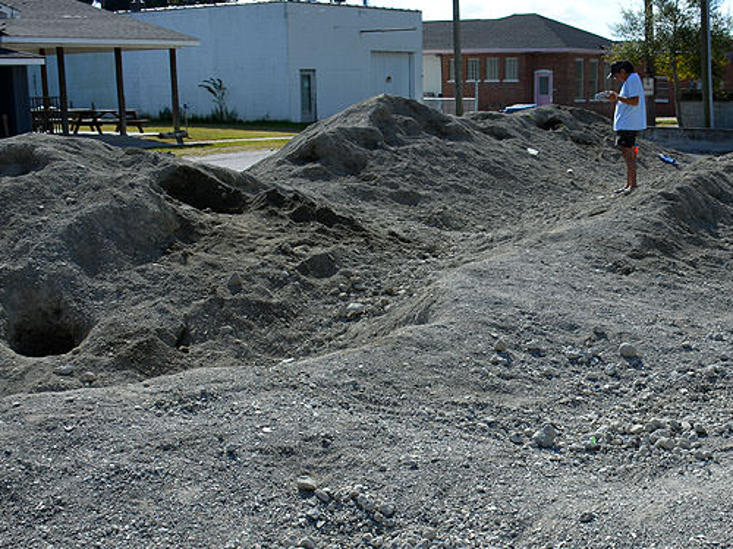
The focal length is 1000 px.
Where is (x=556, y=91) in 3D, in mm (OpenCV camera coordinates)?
(8767, -8470, 45805)

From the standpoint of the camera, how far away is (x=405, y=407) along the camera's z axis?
5.51 meters

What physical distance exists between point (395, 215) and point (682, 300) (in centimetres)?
428

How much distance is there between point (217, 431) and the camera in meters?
4.98

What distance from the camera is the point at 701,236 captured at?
365 inches

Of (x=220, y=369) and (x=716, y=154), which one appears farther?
(x=716, y=154)

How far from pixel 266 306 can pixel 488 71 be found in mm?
40850

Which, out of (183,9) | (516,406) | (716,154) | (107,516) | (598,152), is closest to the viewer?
(107,516)

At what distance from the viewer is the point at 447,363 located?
606 centimetres

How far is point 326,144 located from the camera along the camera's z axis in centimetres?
1299

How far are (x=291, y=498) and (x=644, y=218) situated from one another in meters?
5.72

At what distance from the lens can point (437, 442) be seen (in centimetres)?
507

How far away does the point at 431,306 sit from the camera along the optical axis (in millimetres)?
7036

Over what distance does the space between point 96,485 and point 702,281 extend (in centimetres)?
557

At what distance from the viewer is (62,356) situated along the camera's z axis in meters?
6.70

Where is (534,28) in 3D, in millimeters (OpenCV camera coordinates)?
(7915, -11623, 46829)

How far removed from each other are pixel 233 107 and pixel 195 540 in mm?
37404

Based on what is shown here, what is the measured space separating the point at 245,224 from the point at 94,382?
9.75ft

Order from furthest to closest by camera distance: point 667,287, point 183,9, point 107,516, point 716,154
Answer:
point 183,9 → point 716,154 → point 667,287 → point 107,516

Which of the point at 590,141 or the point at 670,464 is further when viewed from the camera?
the point at 590,141

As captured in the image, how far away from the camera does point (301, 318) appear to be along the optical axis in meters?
7.79

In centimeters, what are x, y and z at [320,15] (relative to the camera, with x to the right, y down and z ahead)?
(-179, -1010, 3916)

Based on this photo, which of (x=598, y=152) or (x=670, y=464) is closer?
(x=670, y=464)
